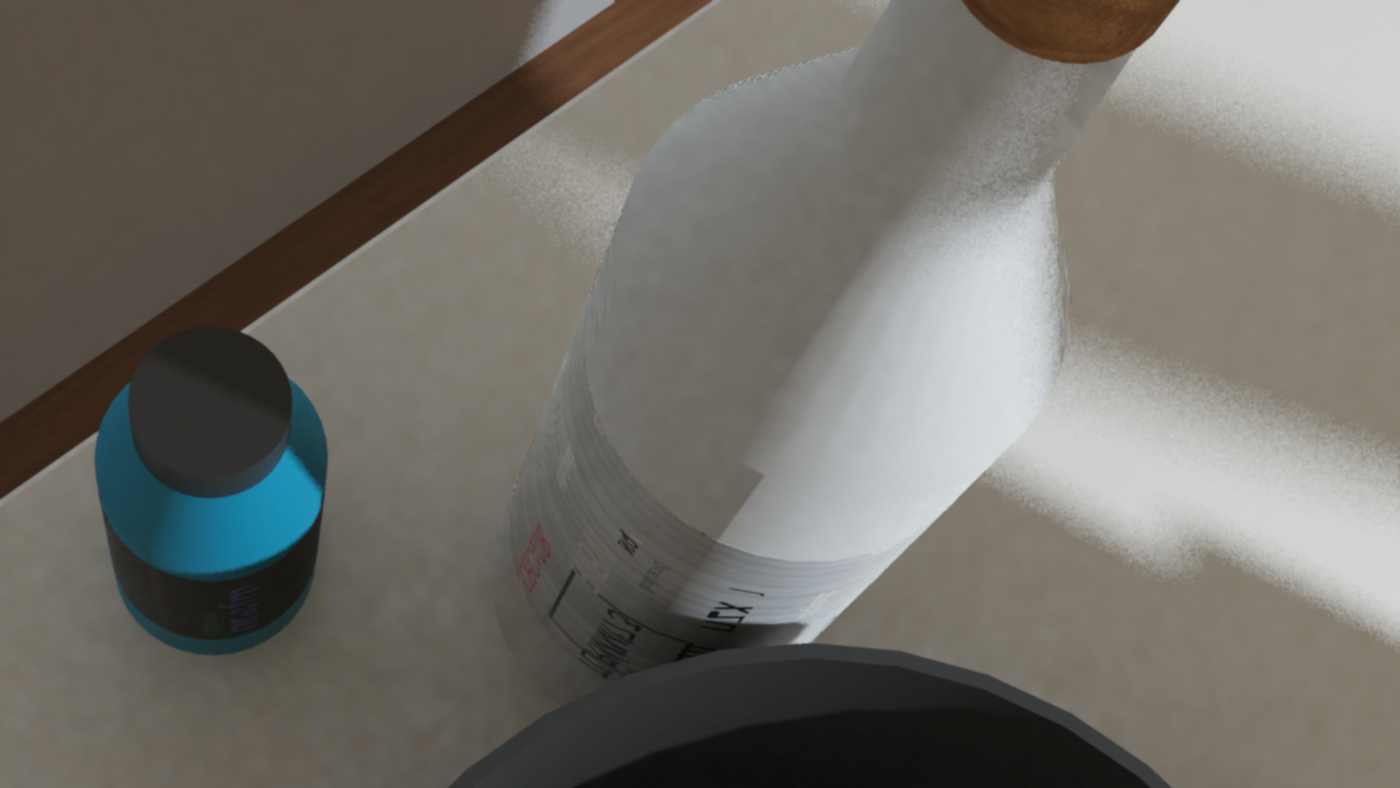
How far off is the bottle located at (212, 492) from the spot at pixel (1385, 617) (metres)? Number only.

0.31

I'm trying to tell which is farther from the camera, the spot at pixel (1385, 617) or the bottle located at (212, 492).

spot at pixel (1385, 617)

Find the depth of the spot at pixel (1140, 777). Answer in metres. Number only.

0.41

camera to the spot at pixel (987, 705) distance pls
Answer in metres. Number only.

0.41

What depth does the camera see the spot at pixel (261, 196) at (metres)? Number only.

1.20

